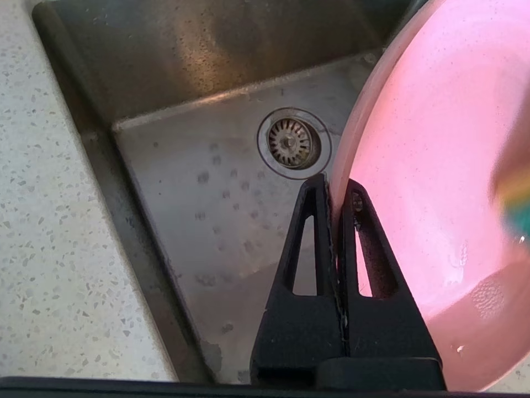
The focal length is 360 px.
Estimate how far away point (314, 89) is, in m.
0.577
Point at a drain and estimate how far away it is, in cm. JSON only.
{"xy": [293, 134], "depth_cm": 54.8}
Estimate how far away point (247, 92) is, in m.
0.541
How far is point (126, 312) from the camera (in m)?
0.250
